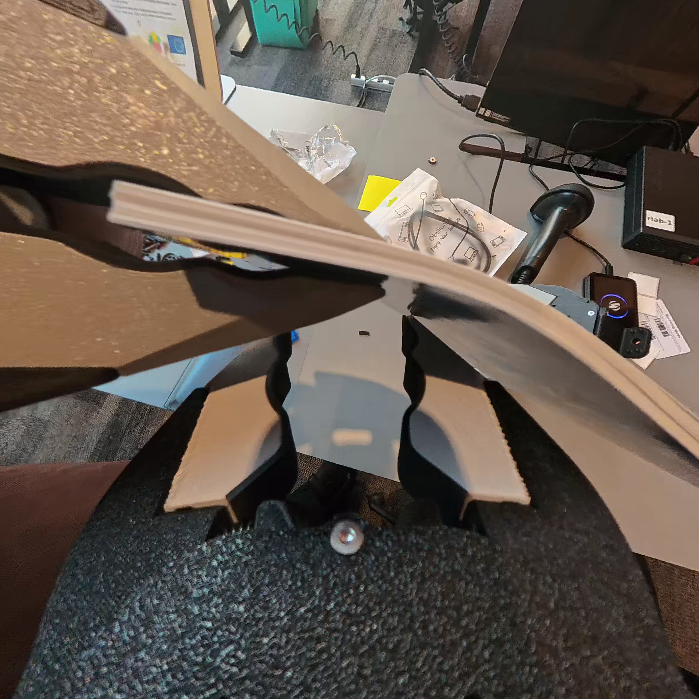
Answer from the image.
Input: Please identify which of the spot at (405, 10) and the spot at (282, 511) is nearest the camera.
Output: The spot at (282, 511) is in front.
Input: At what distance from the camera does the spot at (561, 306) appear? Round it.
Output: Around 35 cm.
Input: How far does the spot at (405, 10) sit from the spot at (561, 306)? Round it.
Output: Somewhere around 251 cm.
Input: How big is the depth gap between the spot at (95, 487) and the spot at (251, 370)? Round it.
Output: My estimate is 13 cm.
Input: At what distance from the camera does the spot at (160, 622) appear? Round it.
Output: I'd estimate 4 cm.
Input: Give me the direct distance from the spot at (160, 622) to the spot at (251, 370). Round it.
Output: Roughly 6 cm.
